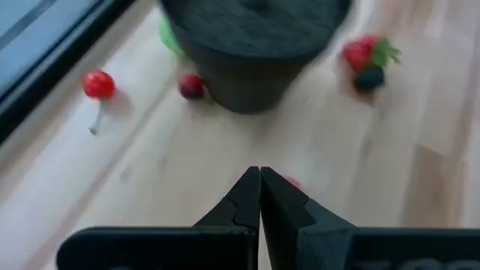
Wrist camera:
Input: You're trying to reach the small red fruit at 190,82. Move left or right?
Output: left
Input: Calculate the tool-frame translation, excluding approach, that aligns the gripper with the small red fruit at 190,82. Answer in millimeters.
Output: 55 millimeters left, then 28 millimeters up
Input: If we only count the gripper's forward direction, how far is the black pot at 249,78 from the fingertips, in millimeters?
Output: about 49 millimeters
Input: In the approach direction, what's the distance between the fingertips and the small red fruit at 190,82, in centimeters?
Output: about 11.8 centimeters
